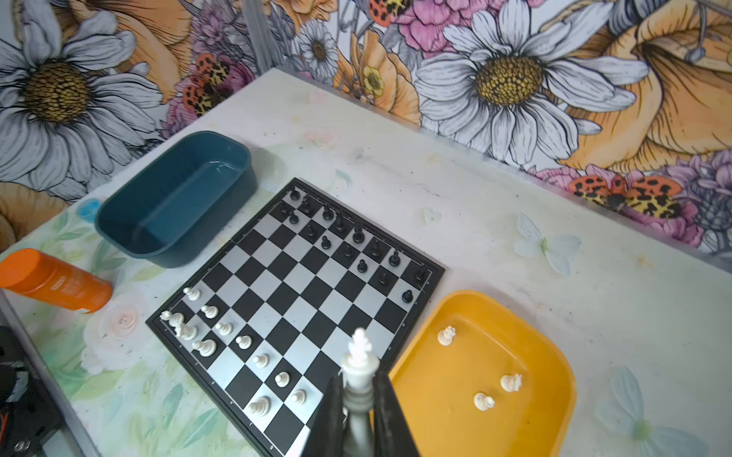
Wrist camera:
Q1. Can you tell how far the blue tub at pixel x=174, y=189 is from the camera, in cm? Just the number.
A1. 50.3

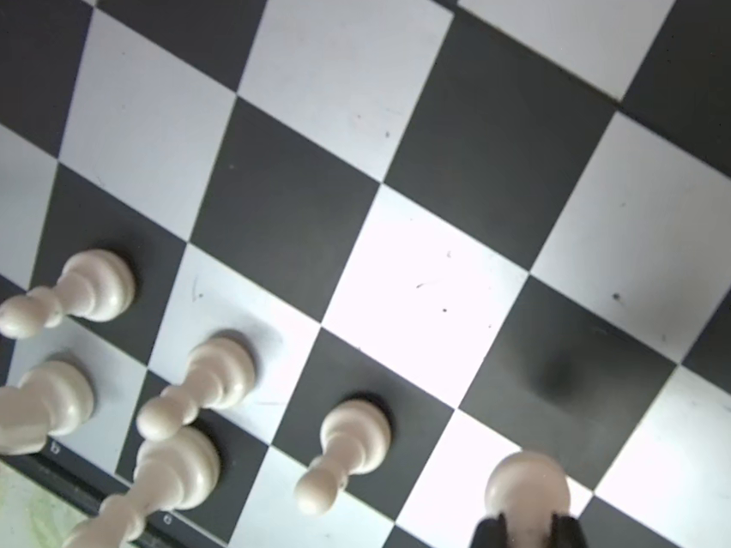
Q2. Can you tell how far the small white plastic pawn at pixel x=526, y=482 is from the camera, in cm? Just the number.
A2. 10.2

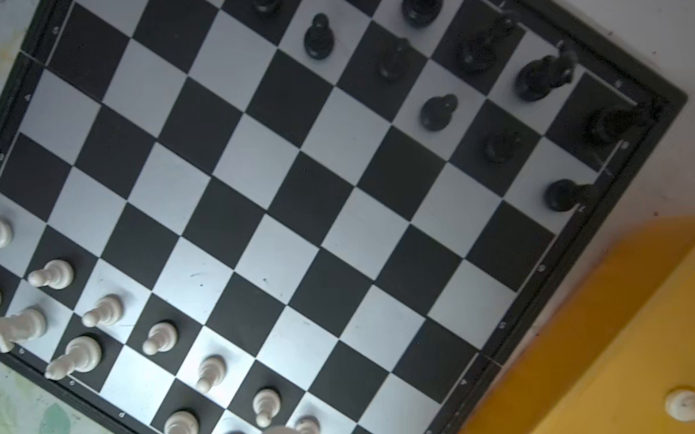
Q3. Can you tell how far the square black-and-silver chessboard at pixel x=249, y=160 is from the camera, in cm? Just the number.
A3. 21.4

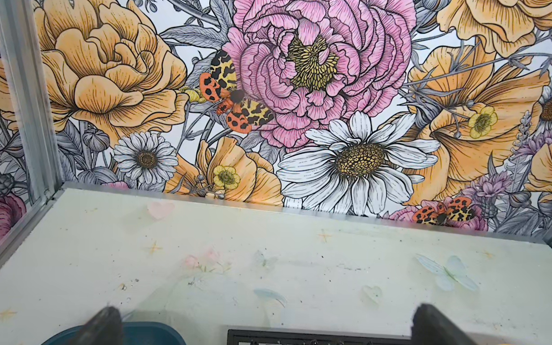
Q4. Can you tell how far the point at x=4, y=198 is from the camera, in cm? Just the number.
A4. 52.5

